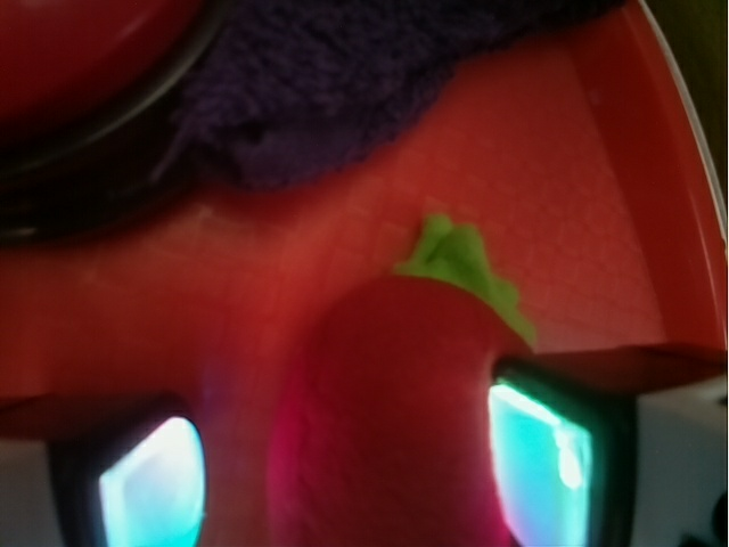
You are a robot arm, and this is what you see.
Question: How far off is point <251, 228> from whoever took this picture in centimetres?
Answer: Approximately 8.1 cm

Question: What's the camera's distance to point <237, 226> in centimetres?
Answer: Approximately 8.0 cm

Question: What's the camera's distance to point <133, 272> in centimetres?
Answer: Approximately 7.4 cm

